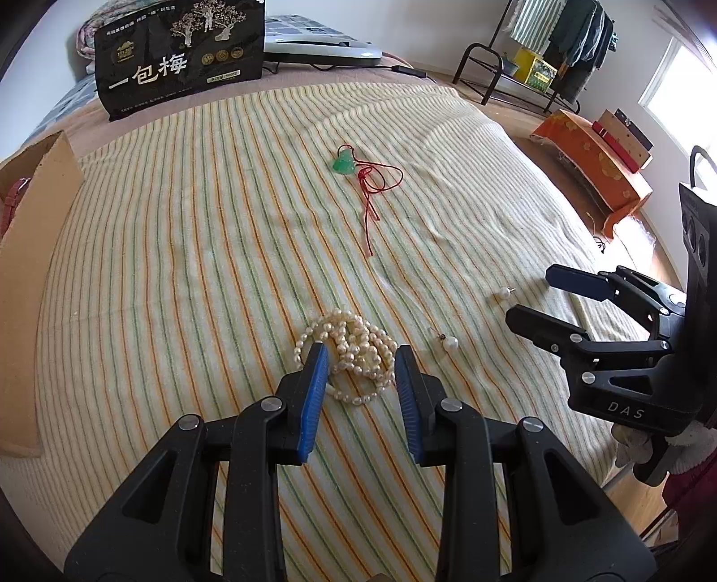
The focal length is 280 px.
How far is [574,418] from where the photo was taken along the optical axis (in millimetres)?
137

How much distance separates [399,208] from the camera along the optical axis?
192 mm

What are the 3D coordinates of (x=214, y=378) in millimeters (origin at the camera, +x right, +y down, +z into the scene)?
(-69, 46, 113)

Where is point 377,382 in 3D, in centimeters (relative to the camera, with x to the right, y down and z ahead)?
(0.8, 4.8, 12.8)

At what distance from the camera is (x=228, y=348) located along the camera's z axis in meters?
0.12

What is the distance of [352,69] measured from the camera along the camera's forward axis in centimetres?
35.3

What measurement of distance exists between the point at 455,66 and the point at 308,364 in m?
2.37

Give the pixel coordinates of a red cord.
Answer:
[364,174]

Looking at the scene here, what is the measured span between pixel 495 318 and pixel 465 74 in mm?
2279

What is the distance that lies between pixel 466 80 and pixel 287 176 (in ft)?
7.29

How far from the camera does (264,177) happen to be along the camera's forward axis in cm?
18.1

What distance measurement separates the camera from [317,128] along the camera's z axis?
0.22 meters

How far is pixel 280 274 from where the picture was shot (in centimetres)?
14.8

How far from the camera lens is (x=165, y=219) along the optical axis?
0.15 m

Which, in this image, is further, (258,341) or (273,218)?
(273,218)

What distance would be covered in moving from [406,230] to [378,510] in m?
0.17

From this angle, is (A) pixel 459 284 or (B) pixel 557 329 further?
(A) pixel 459 284
